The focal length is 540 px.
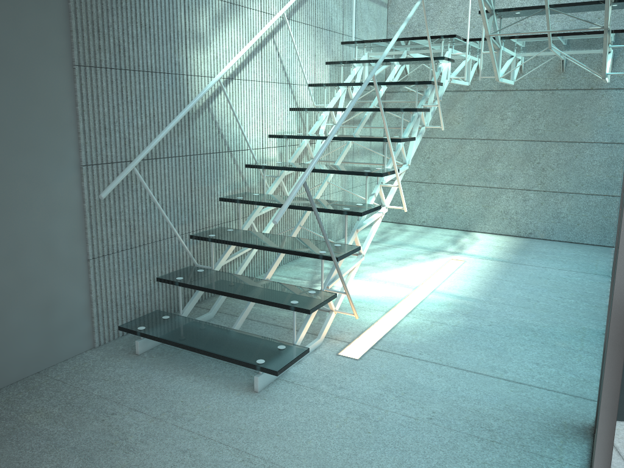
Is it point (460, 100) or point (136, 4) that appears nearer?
point (136, 4)

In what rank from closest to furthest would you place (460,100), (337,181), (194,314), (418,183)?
1. (194,314)
2. (337,181)
3. (460,100)
4. (418,183)

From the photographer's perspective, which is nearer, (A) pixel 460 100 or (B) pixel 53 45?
(B) pixel 53 45

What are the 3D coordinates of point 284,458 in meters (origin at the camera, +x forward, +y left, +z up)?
(1.64, 0.08, -0.74)

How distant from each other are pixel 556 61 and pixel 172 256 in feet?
10.9

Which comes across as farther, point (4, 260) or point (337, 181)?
point (337, 181)

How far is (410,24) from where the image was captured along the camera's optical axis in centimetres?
474

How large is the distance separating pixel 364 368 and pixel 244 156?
5.00 feet

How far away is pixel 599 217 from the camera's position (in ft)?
13.9

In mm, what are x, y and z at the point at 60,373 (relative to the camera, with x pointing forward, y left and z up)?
(2158, 1004, -634)

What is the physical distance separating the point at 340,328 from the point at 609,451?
1.68m

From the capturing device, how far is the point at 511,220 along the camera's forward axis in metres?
4.58

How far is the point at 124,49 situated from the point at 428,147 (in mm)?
3088

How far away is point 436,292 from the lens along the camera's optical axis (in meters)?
3.15

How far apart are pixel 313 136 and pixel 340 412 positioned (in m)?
1.63

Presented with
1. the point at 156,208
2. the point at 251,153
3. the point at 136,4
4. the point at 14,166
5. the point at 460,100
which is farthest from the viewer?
the point at 460,100

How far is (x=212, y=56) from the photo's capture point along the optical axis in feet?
9.41

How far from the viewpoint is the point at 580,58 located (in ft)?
13.6

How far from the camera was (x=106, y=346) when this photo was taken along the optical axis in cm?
241

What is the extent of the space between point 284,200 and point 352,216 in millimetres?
1871

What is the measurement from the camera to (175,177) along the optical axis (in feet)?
8.91

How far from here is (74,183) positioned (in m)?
2.23

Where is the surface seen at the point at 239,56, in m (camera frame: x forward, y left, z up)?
(2.91, 0.39, 0.85)
